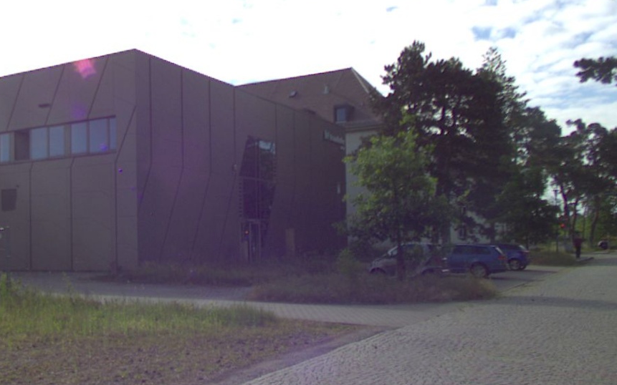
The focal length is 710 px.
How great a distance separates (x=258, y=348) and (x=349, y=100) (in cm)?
6387

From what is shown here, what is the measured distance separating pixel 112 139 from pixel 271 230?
12.0 metres

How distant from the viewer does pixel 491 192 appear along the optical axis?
203 ft

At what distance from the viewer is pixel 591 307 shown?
1784cm

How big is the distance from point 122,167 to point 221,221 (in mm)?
8144

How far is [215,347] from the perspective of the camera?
10.8 m

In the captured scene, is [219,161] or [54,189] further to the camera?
[219,161]

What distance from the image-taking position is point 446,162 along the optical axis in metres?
70.6

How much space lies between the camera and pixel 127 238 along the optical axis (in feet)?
103

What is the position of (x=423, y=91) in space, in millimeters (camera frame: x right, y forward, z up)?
(8789, 60829, 7861)

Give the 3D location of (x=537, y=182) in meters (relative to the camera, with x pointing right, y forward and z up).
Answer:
(15.12, 53.00, 0.57)

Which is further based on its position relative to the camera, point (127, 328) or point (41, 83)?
point (41, 83)

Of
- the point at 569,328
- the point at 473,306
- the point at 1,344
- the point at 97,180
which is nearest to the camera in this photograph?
the point at 1,344

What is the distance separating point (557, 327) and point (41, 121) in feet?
89.1

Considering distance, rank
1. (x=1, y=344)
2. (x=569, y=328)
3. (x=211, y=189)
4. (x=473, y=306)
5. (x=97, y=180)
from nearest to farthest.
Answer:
(x=1, y=344) → (x=569, y=328) → (x=473, y=306) → (x=97, y=180) → (x=211, y=189)

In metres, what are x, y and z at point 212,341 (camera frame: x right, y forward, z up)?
(-1.50, 11.15, -2.28)

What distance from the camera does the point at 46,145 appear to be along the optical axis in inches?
1462

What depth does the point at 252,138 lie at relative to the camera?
1667 inches

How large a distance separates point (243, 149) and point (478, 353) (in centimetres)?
3108

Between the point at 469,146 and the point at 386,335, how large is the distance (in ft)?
164

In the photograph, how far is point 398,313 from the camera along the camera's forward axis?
16.4m

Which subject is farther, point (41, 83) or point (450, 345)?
point (41, 83)

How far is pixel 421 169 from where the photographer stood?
24073 millimetres
